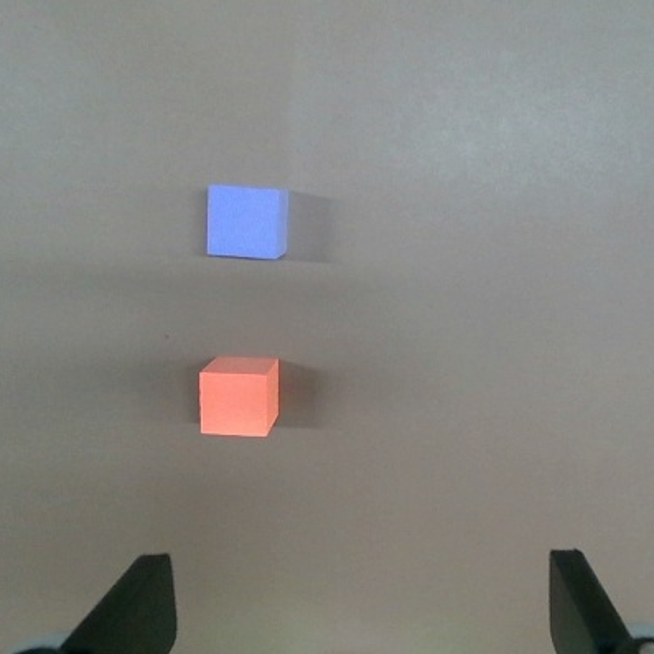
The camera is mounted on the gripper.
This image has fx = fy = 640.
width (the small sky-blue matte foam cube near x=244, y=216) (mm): 67
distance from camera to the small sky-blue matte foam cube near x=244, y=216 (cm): 54.5
